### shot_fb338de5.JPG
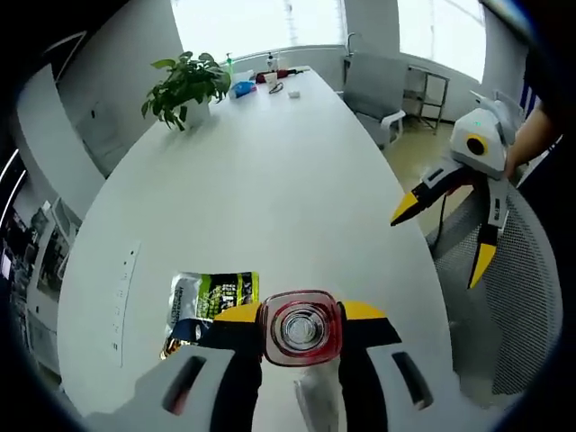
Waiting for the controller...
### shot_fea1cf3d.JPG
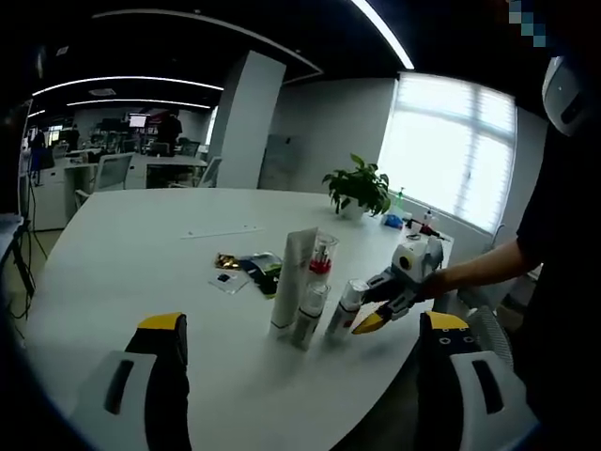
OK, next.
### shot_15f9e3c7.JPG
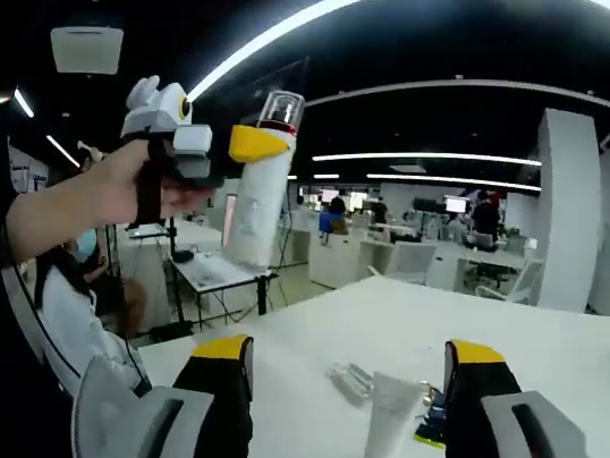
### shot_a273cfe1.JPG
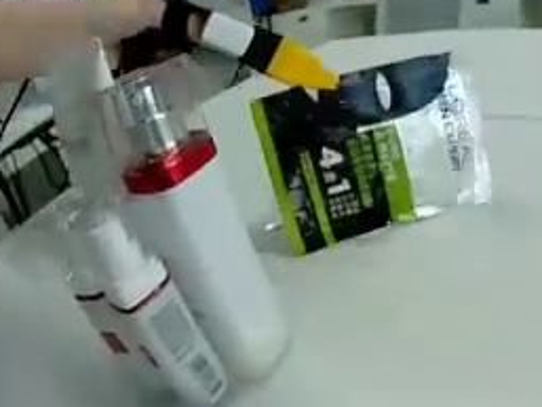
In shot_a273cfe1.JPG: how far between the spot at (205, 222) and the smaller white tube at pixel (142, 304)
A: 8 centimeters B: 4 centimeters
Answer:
B
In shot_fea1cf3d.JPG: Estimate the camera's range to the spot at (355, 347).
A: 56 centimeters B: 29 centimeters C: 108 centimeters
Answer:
B
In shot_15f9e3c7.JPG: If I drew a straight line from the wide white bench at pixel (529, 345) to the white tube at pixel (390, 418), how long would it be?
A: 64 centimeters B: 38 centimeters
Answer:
A
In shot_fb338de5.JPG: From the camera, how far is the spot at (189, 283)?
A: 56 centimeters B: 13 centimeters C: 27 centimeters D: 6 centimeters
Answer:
C
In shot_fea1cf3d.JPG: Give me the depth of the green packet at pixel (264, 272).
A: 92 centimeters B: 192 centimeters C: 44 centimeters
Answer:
C
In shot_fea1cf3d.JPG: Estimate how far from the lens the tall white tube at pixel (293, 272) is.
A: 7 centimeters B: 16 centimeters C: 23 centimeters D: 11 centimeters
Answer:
C
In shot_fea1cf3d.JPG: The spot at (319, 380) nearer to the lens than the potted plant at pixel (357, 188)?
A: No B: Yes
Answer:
B
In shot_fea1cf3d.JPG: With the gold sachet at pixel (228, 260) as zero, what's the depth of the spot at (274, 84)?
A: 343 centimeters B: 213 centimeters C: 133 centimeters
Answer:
B
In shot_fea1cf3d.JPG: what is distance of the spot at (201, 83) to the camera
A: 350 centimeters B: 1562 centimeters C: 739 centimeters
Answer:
A
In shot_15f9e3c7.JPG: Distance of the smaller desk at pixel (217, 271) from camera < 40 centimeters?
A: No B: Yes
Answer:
A
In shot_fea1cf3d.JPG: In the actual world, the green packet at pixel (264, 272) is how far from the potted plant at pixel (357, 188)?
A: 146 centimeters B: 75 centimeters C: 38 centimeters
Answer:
B
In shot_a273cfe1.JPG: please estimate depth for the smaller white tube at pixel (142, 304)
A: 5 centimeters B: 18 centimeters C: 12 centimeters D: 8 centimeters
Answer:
B
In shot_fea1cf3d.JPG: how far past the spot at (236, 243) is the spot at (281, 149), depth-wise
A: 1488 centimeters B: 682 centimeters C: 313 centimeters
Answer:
C
